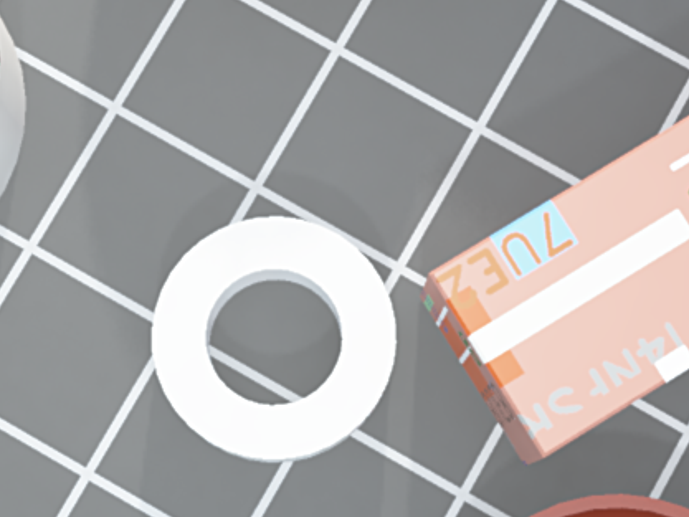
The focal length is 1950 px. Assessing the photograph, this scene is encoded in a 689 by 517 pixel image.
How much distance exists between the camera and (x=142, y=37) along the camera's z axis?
0.480 metres

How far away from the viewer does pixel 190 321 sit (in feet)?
1.477

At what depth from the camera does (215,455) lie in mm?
465

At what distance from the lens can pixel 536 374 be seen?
0.428 metres

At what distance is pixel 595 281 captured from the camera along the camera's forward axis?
0.431 metres

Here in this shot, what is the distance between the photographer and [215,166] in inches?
18.70

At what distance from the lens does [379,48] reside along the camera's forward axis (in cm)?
48.0

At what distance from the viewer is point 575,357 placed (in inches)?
16.87
